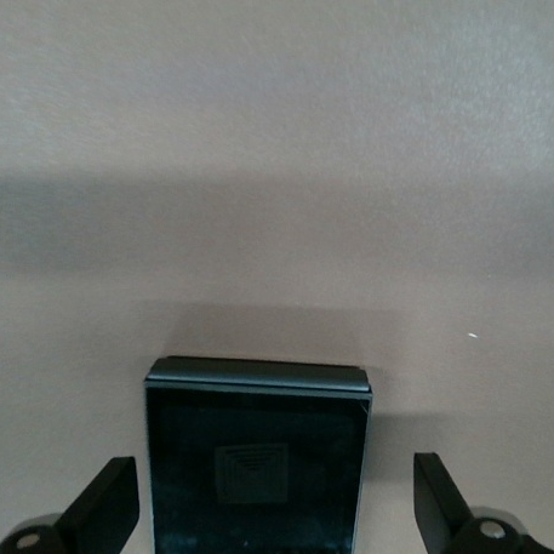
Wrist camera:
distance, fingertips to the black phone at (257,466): 16mm.
